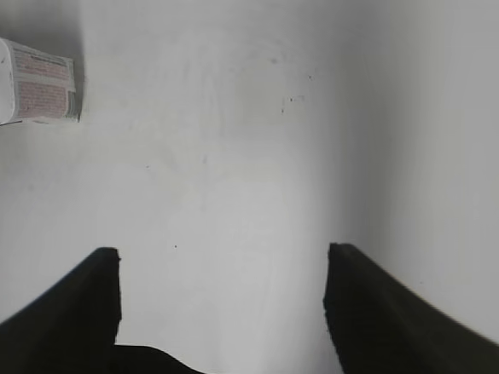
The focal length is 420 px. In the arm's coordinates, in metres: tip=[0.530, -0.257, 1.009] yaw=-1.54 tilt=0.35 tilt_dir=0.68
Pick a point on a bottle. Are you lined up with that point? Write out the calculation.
Bottle: at (7, 83)
Where the gripper would land: (278, 180)
Offset right in the image ~ -0.162 m
Offset up in the image ~ 0.069 m
Image right, in the arm's axes = (cos(yaw), sin(yaw)) = (cos(-1.54), sin(-1.54)) = (0.031, -1.000)
Image up, in the arm's axes = (-sin(yaw), cos(yaw)) = (1.000, 0.031)
Move = offset right * image right + offset up * image up = -0.162 * (0.031, -1.000) + 0.069 * (1.000, 0.031) = (0.064, 0.164) m
Target = tip + move = (0.530, -0.257) + (0.064, 0.164) = (0.594, -0.093) m
Distance to move = sqrt(0.064**2 + 0.164**2) = 0.176 m
Lined up (within 0.02 m)? 0.176 >= 0.02, so no
